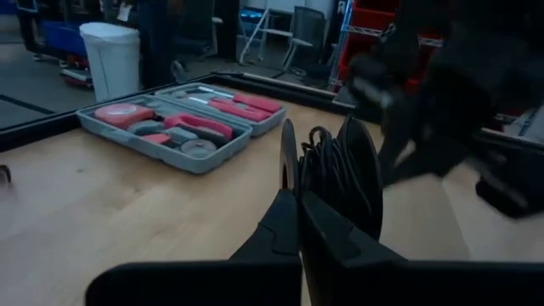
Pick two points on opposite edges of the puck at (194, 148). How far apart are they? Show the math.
Actual span ≈ 4.0 cm
Edges: (180, 148), (216, 148)
Apparent span = 216 - 180 = 36 px
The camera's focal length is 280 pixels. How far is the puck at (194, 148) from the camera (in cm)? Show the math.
Depth = focal length · actual span / apparent span = 280 · 4.0 / 36 = 31.1 cm
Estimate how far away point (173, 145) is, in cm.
32.9
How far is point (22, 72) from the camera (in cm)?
278.2
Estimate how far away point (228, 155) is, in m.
0.33
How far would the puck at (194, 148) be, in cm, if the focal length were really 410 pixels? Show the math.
Depth = focal length · actual span / apparent span = 410 · 4.0 / 36 = 45.6 cm
